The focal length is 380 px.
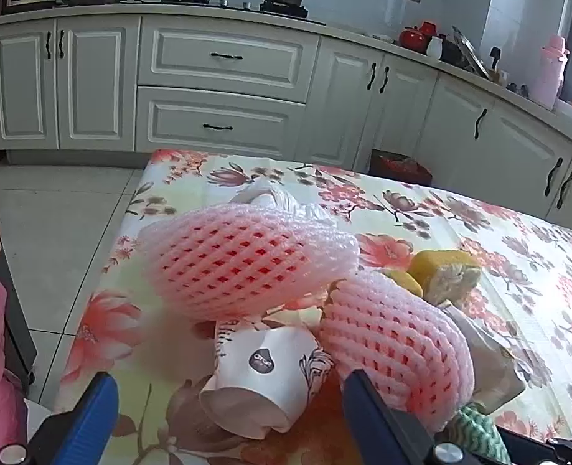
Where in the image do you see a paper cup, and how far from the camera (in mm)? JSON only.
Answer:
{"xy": [264, 376], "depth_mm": 166}

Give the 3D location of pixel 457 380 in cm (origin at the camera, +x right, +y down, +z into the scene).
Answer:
(8.9, 7.0, 17.0)

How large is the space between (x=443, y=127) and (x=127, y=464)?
5.638 ft

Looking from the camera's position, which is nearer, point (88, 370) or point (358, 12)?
point (88, 370)

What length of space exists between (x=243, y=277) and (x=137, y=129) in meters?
1.592

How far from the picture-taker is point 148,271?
0.659 feet

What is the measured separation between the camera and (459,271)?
0.898 ft

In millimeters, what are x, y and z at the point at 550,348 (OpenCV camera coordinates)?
(274, 103, 309)

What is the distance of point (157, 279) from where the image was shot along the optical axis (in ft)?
0.663

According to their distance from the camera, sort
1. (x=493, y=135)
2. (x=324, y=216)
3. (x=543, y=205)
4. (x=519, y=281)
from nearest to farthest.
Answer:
(x=324, y=216) → (x=519, y=281) → (x=543, y=205) → (x=493, y=135)

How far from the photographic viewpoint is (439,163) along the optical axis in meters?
1.596

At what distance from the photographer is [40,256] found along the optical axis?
1.092 meters

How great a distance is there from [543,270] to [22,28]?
190.2 centimetres

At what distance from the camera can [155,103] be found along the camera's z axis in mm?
1529

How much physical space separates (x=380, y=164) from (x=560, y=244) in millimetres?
1146

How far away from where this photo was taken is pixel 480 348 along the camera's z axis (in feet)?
0.725

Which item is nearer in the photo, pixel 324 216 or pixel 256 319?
pixel 256 319

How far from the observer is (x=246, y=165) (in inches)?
18.67
